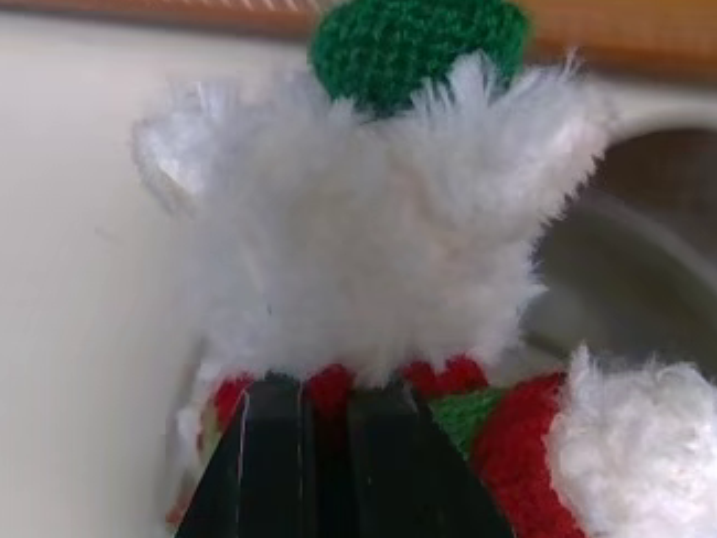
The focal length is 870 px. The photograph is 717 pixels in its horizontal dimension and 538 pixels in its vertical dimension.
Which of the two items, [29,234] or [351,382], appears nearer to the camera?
[351,382]

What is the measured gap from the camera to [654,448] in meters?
0.099

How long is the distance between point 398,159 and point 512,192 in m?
0.014

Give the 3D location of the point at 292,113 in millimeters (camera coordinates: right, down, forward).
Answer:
(-9, -20, 114)

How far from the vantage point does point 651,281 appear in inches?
7.31

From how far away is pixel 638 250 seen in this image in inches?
7.45

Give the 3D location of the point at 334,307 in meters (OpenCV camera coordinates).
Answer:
(-0.003, 0.005, 0.112)

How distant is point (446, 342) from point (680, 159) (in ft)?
0.344

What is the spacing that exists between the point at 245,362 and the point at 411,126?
0.037 m

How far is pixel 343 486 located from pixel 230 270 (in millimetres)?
35

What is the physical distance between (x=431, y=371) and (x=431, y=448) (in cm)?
2.4

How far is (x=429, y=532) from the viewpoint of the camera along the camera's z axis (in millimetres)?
77

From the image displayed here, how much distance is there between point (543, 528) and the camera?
100 mm

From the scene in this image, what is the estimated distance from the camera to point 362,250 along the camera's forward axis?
11.1 cm

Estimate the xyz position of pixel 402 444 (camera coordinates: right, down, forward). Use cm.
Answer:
(0.5, 1.8, 9.0)

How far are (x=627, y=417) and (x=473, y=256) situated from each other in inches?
1.05

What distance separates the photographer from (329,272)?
0.111 metres

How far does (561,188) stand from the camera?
11.1 centimetres

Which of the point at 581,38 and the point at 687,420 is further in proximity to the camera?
the point at 581,38

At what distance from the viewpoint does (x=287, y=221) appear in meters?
0.112

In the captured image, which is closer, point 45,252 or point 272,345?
point 272,345
